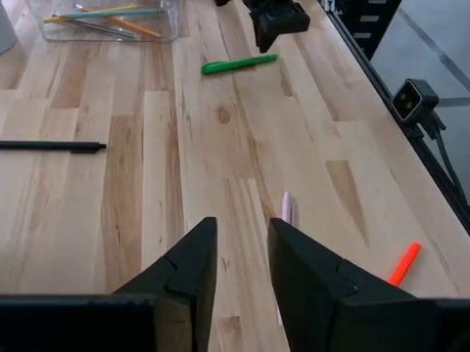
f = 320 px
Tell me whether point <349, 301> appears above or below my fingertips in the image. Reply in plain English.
Point <349, 301> appears below the fingertips in the image.
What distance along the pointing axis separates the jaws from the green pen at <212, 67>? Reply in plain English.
Looking down the gripper's axis, the fingertips are behind the green pen at <212, 67> by 42.3 cm.
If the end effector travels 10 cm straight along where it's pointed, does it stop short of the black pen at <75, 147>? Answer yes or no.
Yes.
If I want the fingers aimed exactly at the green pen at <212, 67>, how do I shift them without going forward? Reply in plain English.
In its own frame, the gripper should go toward the green pen at <212, 67> by 2.1 cm left and 4.9 cm up.
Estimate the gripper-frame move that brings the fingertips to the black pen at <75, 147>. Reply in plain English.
In the end effector's own frame, reaching the black pen at <75, 147> takes a move of 18.5 cm left, 4.0 cm down and 27.8 cm forward.
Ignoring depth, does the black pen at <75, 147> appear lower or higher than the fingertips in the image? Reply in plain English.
In the image, the black pen at <75, 147> appears higher than the fingertips.
